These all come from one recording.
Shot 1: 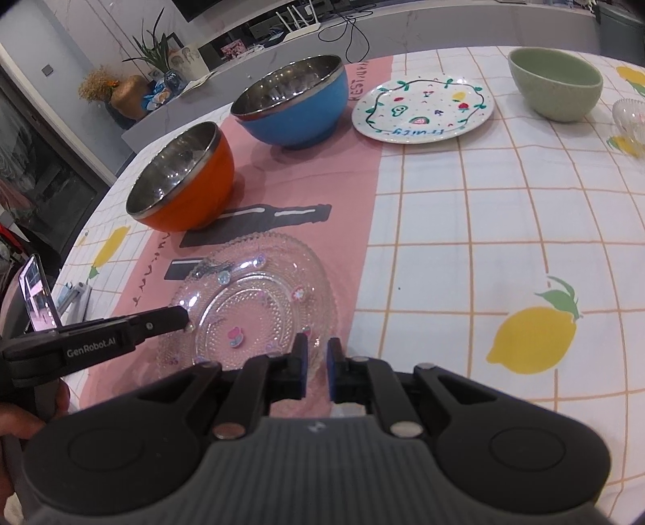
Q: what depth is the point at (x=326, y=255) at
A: roughly 0.217 metres
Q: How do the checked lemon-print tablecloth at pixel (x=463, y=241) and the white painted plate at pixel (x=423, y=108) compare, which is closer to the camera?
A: the checked lemon-print tablecloth
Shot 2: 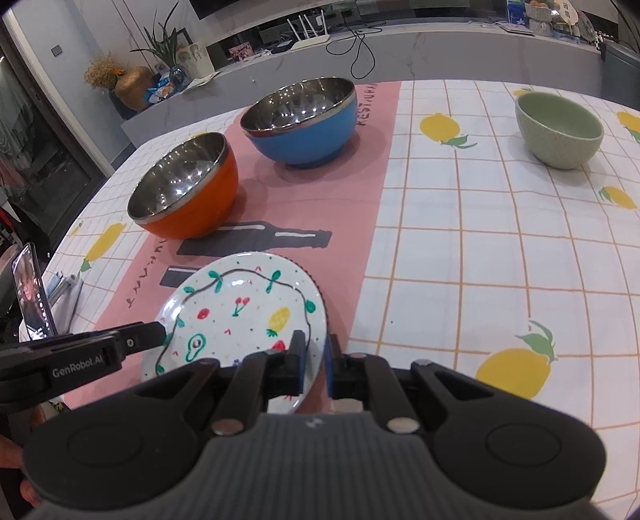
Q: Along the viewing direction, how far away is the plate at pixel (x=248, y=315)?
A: roughly 0.192 metres
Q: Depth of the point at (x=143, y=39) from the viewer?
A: roughly 1.366 metres
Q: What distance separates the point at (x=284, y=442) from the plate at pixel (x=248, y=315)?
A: roughly 0.146 metres
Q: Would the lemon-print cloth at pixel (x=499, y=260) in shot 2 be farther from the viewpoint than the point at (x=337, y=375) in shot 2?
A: yes
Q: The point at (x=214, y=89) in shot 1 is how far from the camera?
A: roughly 1.465 metres
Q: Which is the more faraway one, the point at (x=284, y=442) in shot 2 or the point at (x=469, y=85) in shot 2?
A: the point at (x=469, y=85) in shot 2
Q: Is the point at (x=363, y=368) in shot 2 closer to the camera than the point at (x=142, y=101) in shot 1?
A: yes
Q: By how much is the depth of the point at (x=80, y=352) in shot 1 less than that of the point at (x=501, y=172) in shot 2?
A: 0.119 metres
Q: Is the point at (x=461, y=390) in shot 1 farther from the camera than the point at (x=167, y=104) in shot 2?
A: no
